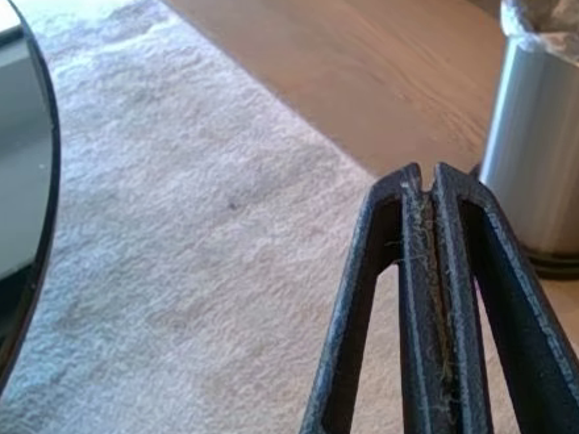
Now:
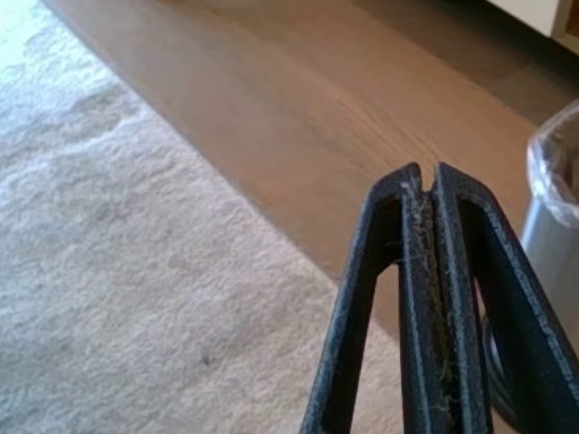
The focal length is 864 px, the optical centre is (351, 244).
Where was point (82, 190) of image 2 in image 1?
[121, 79]
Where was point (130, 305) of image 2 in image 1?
[167, 166]
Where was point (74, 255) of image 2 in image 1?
[116, 128]
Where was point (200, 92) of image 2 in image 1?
[222, 5]
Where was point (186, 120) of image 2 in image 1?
[209, 26]
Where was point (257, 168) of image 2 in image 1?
[273, 64]
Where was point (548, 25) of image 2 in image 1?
out of view
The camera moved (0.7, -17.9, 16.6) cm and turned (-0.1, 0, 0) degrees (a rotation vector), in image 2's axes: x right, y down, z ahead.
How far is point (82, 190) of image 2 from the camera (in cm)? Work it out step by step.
In image 1: (121, 79)
Lens distortion: small
With the camera's turn undone = (121, 79) rotated by (0.1, 0, 0) degrees = (121, 77)
Parallax in y = 77 − 190 = -113 px
Pixels from centre = 77 − 244 = -167 px
Depth = (focal length × move down − pixels from centre × move ahead) ÷ parallax = (864 × (-17.9) − (-167) × 16.6) ÷ (-113) = (-15465.6 − (-2772.2)) ÷ (-113) = -12693.4 ÷ (-113) = 112.3 cm
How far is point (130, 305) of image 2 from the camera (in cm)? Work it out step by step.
In image 1: (167, 166)
Lens distortion: small
With the camera's turn undone = (167, 166) rotated by (0.1, 0, 0) degrees = (167, 164)
Parallax in y = 164 − 305 = -141 px
Pixels from centre = 164 − 244 = -80 px
Depth = (focal length × move down − pixels from centre × move ahead) ÷ parallax = (864 × (-17.9) − (-80) × 16.6) ÷ (-141) = (-15465.6 − (-1328)) ÷ (-141) = -14137.6 ÷ (-141) = 100.3 cm
